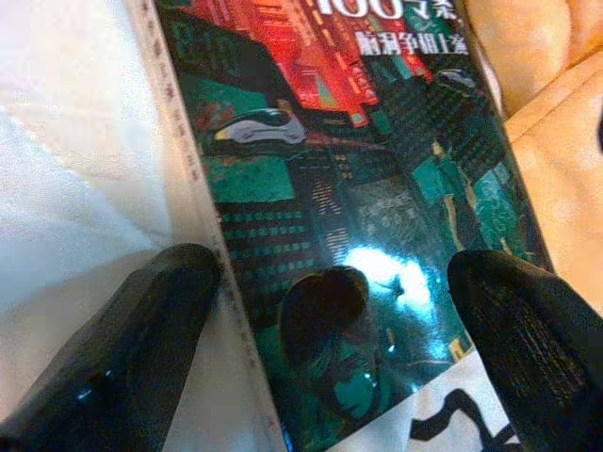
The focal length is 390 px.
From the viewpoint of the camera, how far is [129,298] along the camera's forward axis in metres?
0.067

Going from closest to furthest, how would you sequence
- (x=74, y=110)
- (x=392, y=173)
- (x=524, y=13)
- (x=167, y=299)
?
(x=167, y=299)
(x=74, y=110)
(x=392, y=173)
(x=524, y=13)

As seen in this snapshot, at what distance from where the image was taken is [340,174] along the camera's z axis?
11.4cm

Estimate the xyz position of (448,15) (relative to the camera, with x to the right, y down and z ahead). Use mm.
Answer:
(61, -89, 159)

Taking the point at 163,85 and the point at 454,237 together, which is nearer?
the point at 163,85

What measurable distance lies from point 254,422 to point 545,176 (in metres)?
0.156

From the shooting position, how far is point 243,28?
104 millimetres

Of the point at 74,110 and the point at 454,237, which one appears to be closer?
the point at 74,110

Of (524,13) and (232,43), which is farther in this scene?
(524,13)

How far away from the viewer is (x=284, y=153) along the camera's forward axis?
10.5cm

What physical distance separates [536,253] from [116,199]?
15.8 cm

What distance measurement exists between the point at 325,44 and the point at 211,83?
42 millimetres

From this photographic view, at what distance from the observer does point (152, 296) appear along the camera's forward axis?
0.224 feet

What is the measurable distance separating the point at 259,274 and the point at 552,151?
0.495 feet

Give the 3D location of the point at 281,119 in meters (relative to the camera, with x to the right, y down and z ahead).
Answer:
(-0.006, -0.030, 0.106)

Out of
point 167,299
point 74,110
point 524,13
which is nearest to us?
point 167,299

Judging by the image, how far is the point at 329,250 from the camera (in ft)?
0.354

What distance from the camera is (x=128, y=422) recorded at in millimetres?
63

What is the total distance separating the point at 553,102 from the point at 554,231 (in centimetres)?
6.3

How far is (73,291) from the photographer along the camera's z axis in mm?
84

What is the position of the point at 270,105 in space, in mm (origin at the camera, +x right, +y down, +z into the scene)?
(-9, -34, 105)

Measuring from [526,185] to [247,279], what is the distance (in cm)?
13.4

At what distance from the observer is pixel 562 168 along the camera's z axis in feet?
0.555
